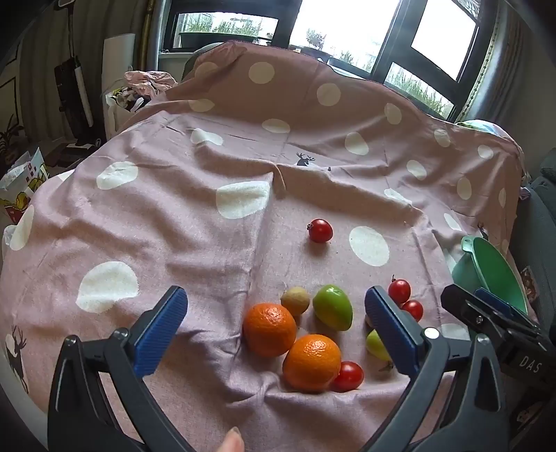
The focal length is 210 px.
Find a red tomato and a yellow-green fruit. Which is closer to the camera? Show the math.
Red tomato: pixel (319, 229), depth ≈ 24.5 cm
Yellow-green fruit: pixel (296, 298), depth ≈ 17.4 cm
Depths: 17.4 < 24.5
Closer: yellow-green fruit
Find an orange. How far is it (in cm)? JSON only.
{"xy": [311, 363], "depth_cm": 12.2}
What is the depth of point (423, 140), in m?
0.499
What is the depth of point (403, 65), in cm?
80.6
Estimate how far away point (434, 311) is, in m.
0.203
